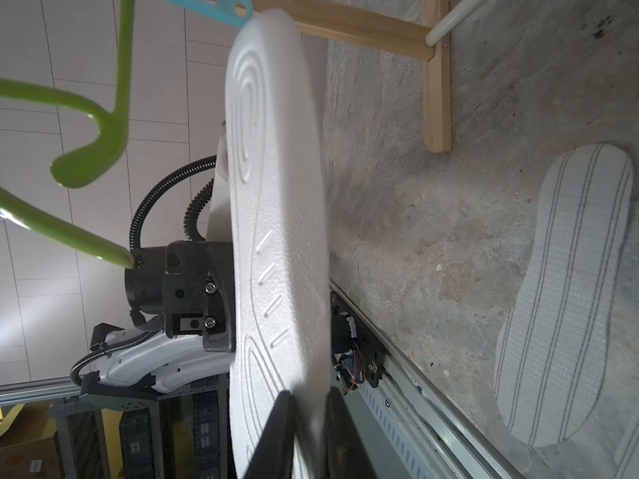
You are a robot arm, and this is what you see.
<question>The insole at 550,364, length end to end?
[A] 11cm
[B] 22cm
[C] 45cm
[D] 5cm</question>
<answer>[B]</answer>
